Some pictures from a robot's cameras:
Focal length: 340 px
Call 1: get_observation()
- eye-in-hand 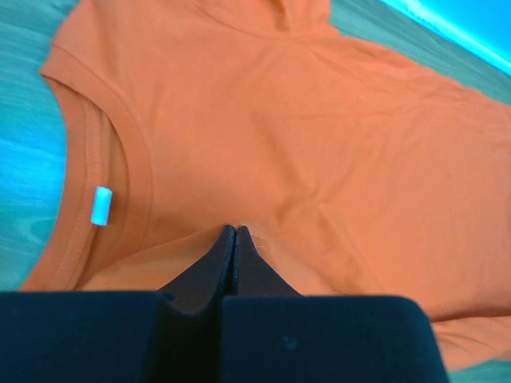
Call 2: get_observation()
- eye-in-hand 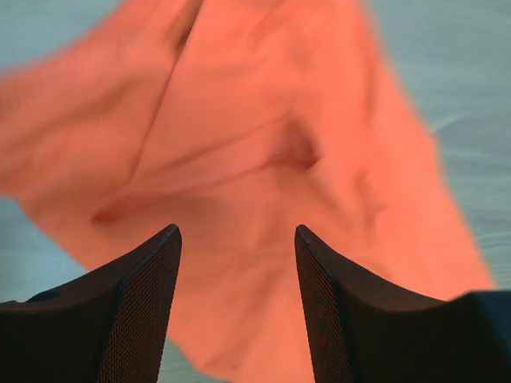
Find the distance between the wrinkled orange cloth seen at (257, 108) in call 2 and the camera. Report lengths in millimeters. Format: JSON {"result_mm": 212}
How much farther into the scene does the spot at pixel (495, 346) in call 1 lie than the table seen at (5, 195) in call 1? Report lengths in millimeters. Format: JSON {"result_mm": 171}
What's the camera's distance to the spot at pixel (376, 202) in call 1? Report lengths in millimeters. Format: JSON {"result_mm": 370}
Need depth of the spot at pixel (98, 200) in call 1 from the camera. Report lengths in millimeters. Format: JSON {"result_mm": 243}
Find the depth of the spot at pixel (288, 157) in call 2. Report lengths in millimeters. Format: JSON {"result_mm": 223}
